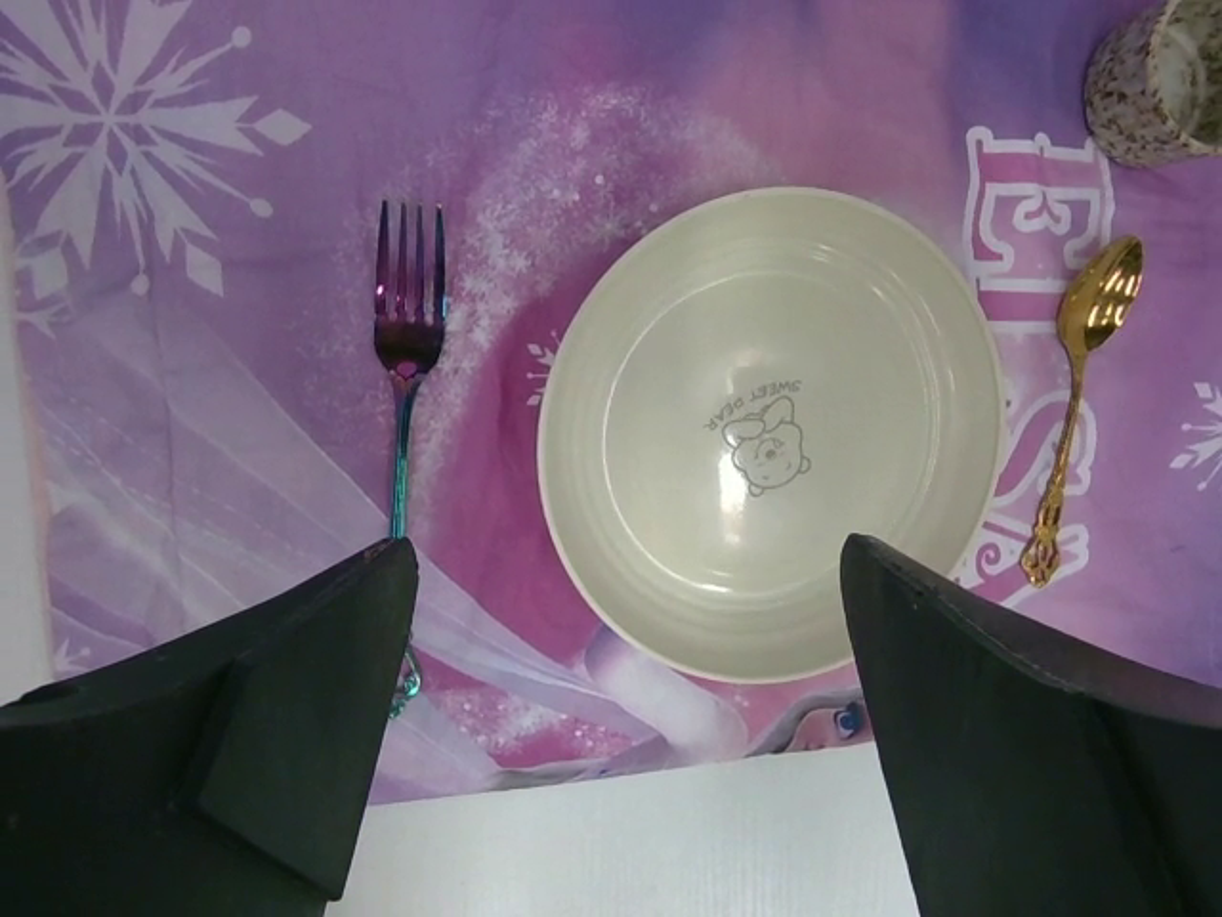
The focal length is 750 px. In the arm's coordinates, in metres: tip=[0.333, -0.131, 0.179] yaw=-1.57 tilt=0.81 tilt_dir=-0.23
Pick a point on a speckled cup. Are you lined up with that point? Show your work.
Speckled cup: at (1156, 71)
Where the gripper would land, going straight down: (550, 482)
Offset right in the picture ≈ 0.248 m
Offset up in the picture ≈ 0.162 m
Picture right, in the arm's axes = (cos(yaw), sin(yaw)) = (cos(-1.57), sin(-1.57)) = (0.001, -1.000)
Picture up, in the arm's axes = (-sin(yaw), cos(yaw)) = (1.000, 0.001)
Move = offset right × picture right + offset up × picture up = 0.248 × (0.001, -1.000) + 0.162 × (1.000, 0.001) = (0.162, -0.248) m
Goal = tip + move = (0.333, -0.131) + (0.162, -0.248) = (0.495, -0.379) m
Length of the move = √(0.162² + (-0.248)²) = 0.296 m
Lined up (within 0.02 m)? 0.296 ≥ 0.02, so no
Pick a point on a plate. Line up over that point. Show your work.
Plate: at (774, 383)
Where the gripper would land, going straight down: (550, 482)
Offset right in the picture ≈ 0.096 m
Offset up in the picture ≈ 0.036 m
Picture right, in the arm's axes = (cos(yaw), sin(yaw)) = (cos(-1.57), sin(-1.57)) = (0.001, -1.000)
Picture up, in the arm's axes = (-sin(yaw), cos(yaw)) = (1.000, 0.001)
Move = offset right × picture right + offset up × picture up = 0.096 × (0.001, -1.000) + 0.036 × (1.000, 0.001) = (0.036, -0.096) m
Goal = tip + move = (0.333, -0.131) + (0.036, -0.096) = (0.369, -0.227) m
Length of the move = √(0.036² + (-0.096)²) = 0.103 m
Lined up before the move (within 0.02 m)? 0.103 ≥ 0.02, so no
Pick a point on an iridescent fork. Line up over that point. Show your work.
Iridescent fork: at (409, 333)
Where the gripper would land, going straight down: (550, 482)
Offset right in the picture ≈ -0.050 m
Offset up in the picture ≈ 0.056 m
Picture right, in the arm's axes = (cos(yaw), sin(yaw)) = (cos(-1.57), sin(-1.57)) = (0.001, -1.000)
Picture up, in the arm's axes = (-sin(yaw), cos(yaw)) = (1.000, 0.001)
Move = offset right × picture right + offset up × picture up = -0.050 × (0.001, -1.000) + 0.056 × (1.000, 0.001) = (0.056, 0.050) m
Goal = tip + move = (0.333, -0.131) + (0.056, 0.050) = (0.389, -0.081) m
Length of the move = √(0.056² + 0.050²) = 0.075 m
Lined up before the move (within 0.02 m)? 0.075 ≥ 0.02, so no
